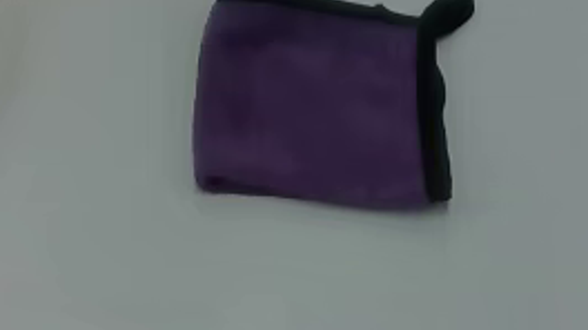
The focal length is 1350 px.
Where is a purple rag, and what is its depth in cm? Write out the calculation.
Position in the image: (315, 99)
Endpoints: (196, 80), (444, 101)
Size in the image = sqrt((444 - 196)^2 + (101 - 80)^2) = 249 px
Real size ≈ 11.2 cm
Distance from the camera = focal length * real size / size in the image = 1350 * 11.2 / 249 = 60.7 cm
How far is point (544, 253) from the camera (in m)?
0.584
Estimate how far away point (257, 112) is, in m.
0.598
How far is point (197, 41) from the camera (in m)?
0.636
